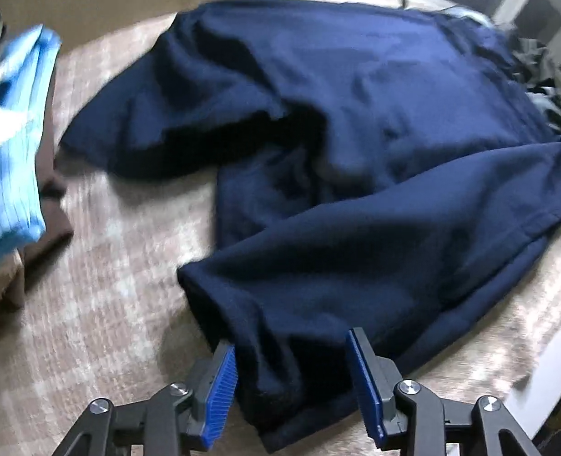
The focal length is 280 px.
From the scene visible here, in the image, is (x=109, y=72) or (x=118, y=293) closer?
(x=118, y=293)

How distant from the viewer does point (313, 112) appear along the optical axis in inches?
6.80

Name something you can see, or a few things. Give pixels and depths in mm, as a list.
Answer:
- armpit (300, 134): 174 mm

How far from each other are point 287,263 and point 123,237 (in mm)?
102

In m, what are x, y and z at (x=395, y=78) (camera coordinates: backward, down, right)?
(-0.224, -0.146, 0.106)

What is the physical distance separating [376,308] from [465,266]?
75 millimetres

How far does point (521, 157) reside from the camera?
7.94 inches

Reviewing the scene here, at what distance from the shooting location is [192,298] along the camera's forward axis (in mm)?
127

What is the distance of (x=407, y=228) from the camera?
14.0cm

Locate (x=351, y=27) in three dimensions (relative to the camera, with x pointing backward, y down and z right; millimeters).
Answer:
(-267, -246, 79)

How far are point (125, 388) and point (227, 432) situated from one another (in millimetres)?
61

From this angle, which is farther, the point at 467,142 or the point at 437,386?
the point at 467,142

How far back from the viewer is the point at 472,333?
5.92 inches

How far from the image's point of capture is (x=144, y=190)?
16.6cm

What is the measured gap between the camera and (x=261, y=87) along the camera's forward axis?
18.8 cm

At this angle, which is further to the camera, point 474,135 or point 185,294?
point 474,135

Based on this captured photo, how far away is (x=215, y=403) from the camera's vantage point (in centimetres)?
7.3

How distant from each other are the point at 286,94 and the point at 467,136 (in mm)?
163
